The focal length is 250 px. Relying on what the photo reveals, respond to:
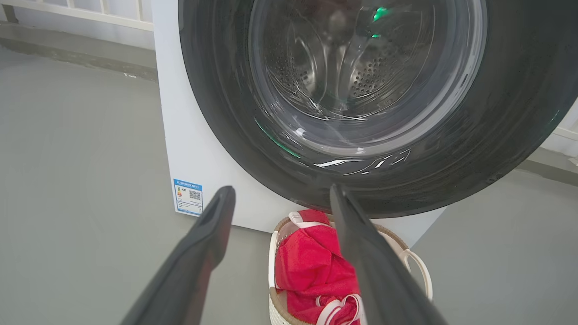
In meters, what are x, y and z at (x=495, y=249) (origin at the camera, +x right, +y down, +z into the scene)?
(0.732, 0.311, 0.841)

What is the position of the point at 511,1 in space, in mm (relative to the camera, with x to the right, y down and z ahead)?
(285, -208, 303)

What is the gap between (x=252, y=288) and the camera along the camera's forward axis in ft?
1.69

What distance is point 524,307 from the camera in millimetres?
669

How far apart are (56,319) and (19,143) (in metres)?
0.53

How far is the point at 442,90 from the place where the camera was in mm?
403

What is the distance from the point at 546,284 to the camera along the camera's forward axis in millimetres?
770

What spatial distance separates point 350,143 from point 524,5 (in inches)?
11.58

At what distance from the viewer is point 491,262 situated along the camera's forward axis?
2.581 feet

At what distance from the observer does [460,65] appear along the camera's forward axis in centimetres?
37.7

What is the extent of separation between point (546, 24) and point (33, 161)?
104.7 cm

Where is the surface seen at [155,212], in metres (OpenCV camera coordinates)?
(-0.331, 0.124, 0.586)

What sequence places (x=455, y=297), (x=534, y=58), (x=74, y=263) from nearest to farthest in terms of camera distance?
(x=534, y=58) → (x=74, y=263) → (x=455, y=297)

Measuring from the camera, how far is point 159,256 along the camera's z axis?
50.3 centimetres

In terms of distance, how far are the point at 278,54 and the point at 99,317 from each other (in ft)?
1.83

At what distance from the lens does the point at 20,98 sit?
0.74 meters

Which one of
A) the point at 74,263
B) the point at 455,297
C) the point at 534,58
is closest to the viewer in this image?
the point at 534,58

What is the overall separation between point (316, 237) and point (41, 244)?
1.834 ft

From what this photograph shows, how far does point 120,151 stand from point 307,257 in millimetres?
629

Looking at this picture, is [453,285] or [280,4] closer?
[280,4]

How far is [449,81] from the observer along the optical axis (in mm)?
393

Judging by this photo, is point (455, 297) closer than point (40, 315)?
No

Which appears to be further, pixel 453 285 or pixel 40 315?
pixel 453 285
